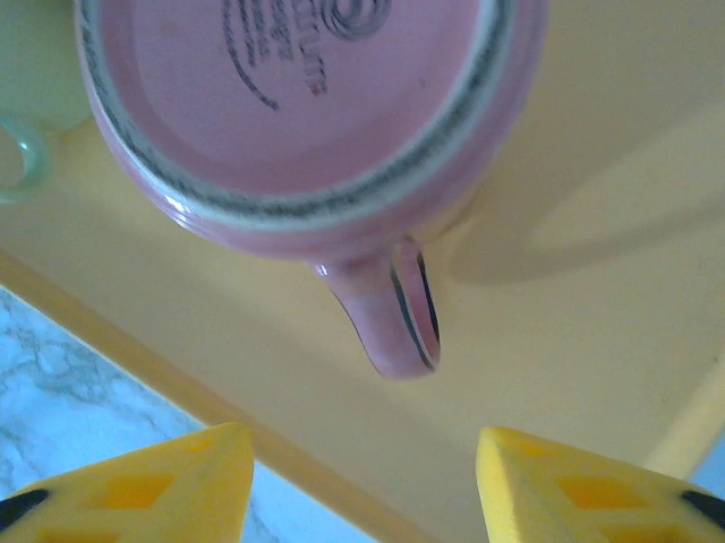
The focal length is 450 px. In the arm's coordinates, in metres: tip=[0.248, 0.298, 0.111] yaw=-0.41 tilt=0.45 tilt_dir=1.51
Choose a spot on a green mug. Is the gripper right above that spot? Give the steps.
Green mug: pixel (43, 98)
Spot straight below the gripper: (404, 358)
Offset right in the picture ≈ -0.149 m
Offset up in the picture ≈ 0.109 m
Picture right, in the arm's axes = (cos(yaw), sin(yaw)) = (cos(-0.41), sin(-0.41)) = (0.917, -0.399)
Picture up, in the arm's axes = (-sin(yaw), cos(yaw)) = (0.399, 0.917)
Move = offset right × picture right + offset up × picture up = -0.149 × (0.917, -0.399) + 0.109 × (0.399, 0.917) = (-0.093, 0.159) m
New position = tip + move = (0.248, 0.298) + (-0.093, 0.159) = (0.155, 0.457) m
Length of the move = √((-0.093)² + 0.159²) = 0.184 m
Lined up (within 0.02 m)? 0.184 ≥ 0.02, so no
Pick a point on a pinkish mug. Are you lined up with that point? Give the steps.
Pinkish mug: pixel (296, 129)
Spot straight below the gripper: (404, 358)
Offset right in the picture ≈ -0.009 m
Offset up in the picture ≈ 0.061 m
Picture right, in the arm's axes = (cos(yaw), sin(yaw)) = (cos(-0.41), sin(-0.41)) = (0.917, -0.399)
Picture up, in the arm's axes = (-sin(yaw), cos(yaw)) = (0.399, 0.917)
Move = offset right × picture right + offset up × picture up = -0.009 × (0.917, -0.399) + 0.061 × (0.399, 0.917) = (0.016, 0.060) m
New position = tip + move = (0.248, 0.298) + (0.016, 0.060) = (0.264, 0.358) m
Length of the move = √(0.016² + 0.060²) = 0.062 m
Lined up (within 0.02 m)? 0.062 ≥ 0.02, so no
